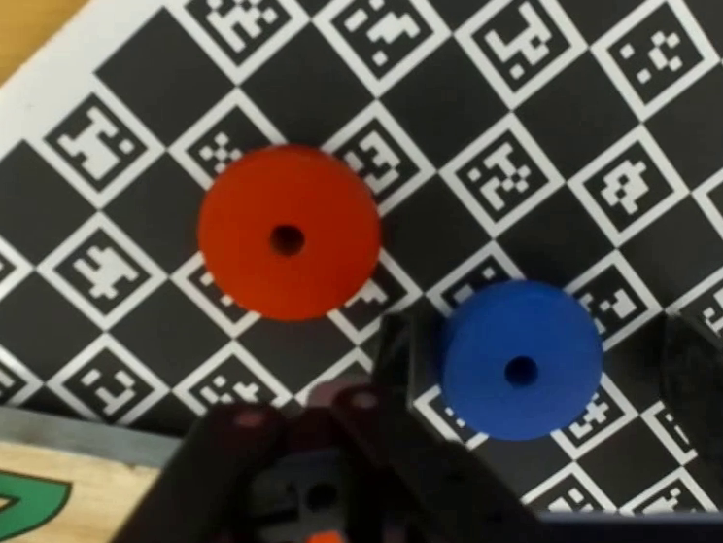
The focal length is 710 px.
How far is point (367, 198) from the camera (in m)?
0.145
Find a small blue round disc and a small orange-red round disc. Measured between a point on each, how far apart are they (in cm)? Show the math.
Small blue round disc: at (520, 366), depth ≈ 16.4 cm
Small orange-red round disc: at (287, 217), depth ≈ 14.3 cm
Gap in the image plane ≈ 6.0 cm
Depth gap = 16.4 - 14.3 = 2.1 cm
Distance = sqrt(gap in the image plane^2 + depth gap^2) = sqrt(6.0^2 + 2.1^2) = 6.4 cm
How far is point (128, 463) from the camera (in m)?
0.155
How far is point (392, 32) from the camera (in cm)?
14.2
